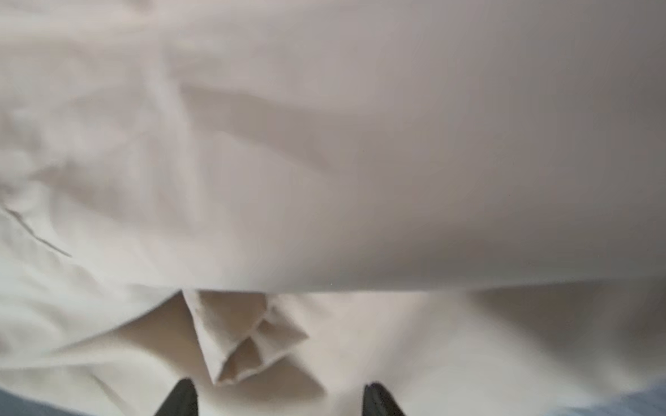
Question: How far away from the viewer does point (159, 180) sit?
Answer: 12.9 cm.

Question: Using depth, how far is point (409, 351) from point (322, 44)?
Answer: 10.4 cm.

Question: Would point (402, 355) be farther from the viewpoint than point (613, 312)? True or false?
Answer: True.

